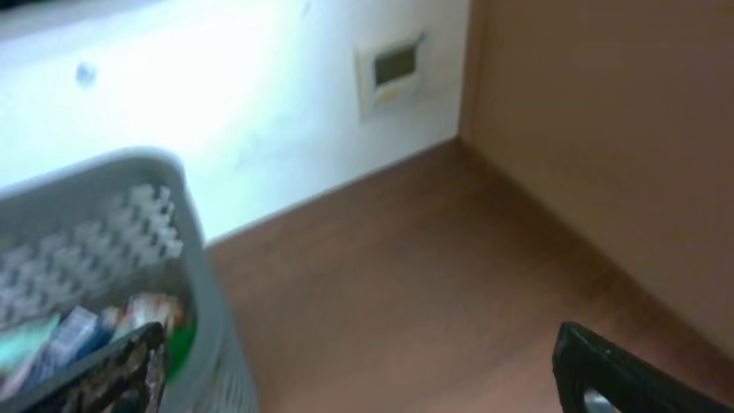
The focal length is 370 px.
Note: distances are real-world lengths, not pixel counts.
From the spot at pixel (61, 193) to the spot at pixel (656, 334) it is 75.3 centimeters.
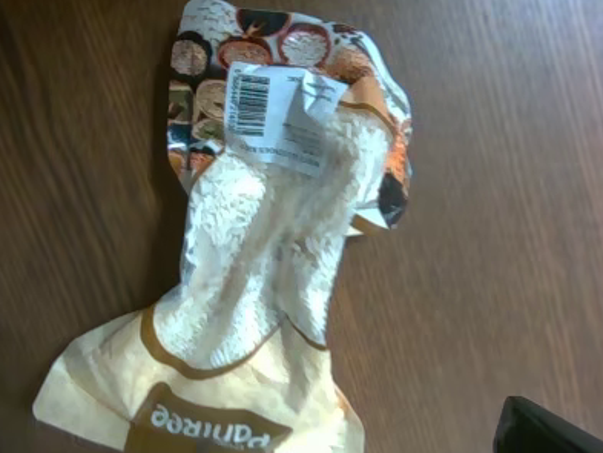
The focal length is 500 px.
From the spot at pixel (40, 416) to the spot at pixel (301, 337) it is 12.9 centimeters.
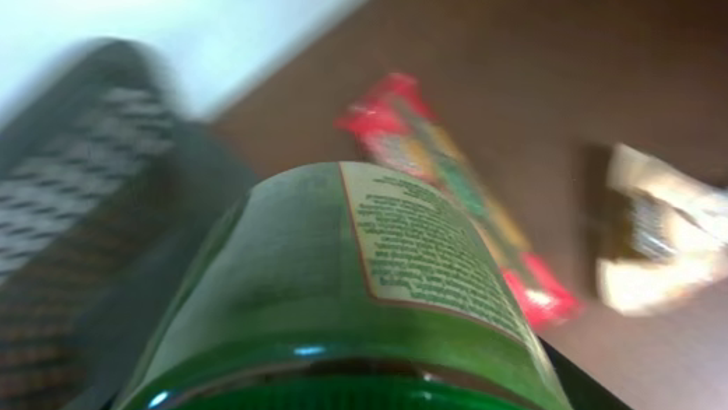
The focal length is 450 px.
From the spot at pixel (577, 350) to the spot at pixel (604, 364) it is 2.5 centimeters.
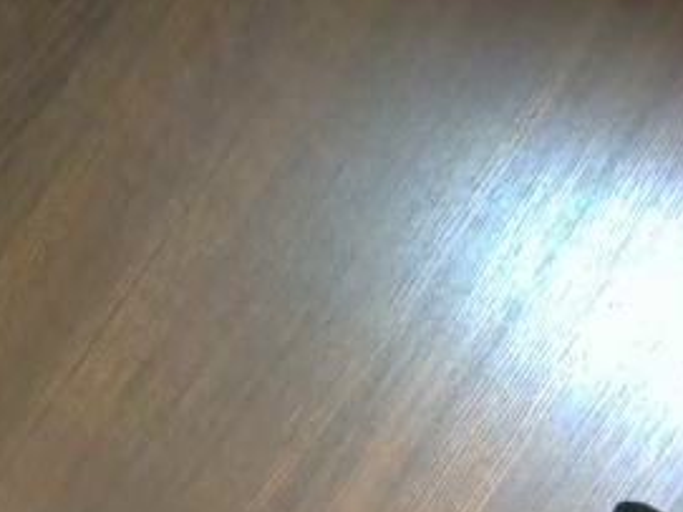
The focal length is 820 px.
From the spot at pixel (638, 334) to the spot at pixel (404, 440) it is 13.3 centimeters.
